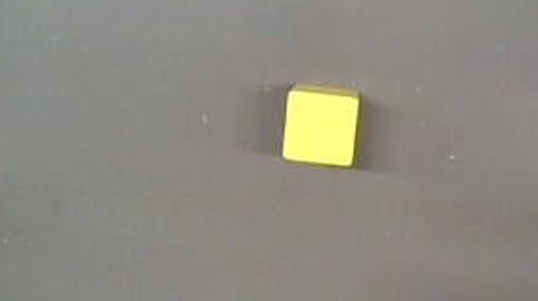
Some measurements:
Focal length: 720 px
1. distance from camera to the yellow block near (322, 112)?
Its depth is about 50.9 cm.
2. Any idea how wide the yellow block near (322, 112) is?
About 5.1 cm.
